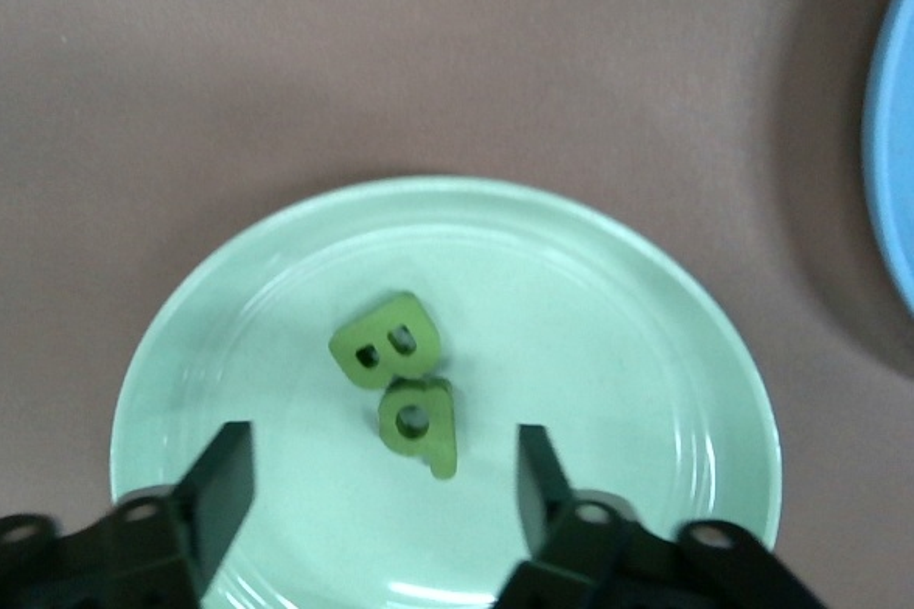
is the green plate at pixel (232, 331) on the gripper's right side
No
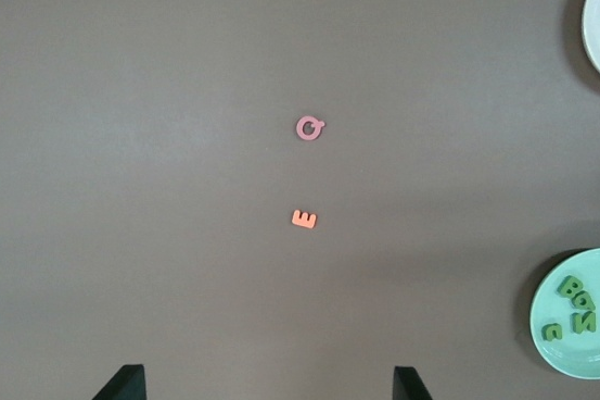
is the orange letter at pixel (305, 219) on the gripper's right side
Yes
